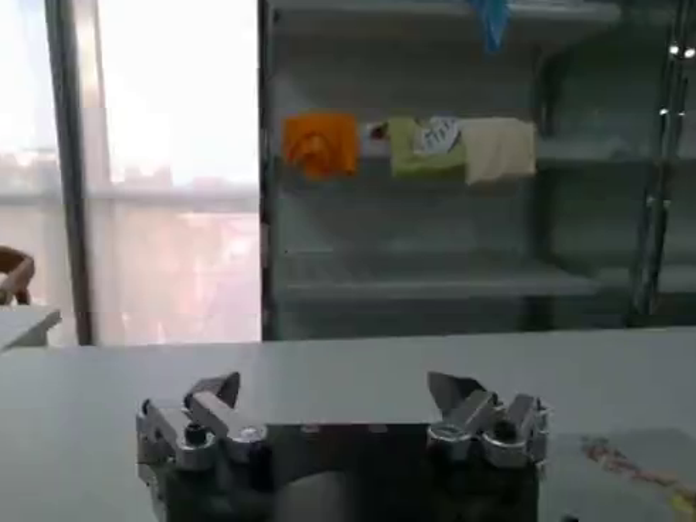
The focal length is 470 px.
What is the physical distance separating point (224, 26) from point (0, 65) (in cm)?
79.3

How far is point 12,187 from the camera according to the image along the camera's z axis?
1.599 m

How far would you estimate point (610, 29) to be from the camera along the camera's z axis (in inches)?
51.90

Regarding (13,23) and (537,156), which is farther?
(13,23)

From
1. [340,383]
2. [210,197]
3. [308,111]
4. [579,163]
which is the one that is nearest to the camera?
[340,383]

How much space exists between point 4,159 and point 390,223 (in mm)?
1395

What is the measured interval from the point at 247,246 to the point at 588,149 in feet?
3.661

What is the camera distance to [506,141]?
121.6 cm

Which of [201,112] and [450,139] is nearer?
[450,139]

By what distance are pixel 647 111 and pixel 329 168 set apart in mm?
1151

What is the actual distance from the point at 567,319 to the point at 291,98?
1.143 metres

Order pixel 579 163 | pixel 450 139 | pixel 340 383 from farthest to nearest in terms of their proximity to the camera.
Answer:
pixel 579 163
pixel 450 139
pixel 340 383

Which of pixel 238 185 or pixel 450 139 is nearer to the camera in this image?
pixel 450 139

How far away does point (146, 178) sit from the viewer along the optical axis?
164.0 cm

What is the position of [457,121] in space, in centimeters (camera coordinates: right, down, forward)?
(26.8, -34.8, 119.7)

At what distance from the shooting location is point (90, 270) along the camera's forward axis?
1674mm

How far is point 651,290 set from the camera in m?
1.246

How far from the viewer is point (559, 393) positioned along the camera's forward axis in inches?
20.63

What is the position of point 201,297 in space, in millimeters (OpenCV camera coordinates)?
(-557, 137, 1733)

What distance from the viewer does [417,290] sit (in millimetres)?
1220

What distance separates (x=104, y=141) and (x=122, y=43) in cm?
34.0

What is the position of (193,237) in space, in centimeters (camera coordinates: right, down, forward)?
(-57.5, -8.6, 169.1)

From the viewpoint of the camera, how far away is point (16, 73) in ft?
5.026
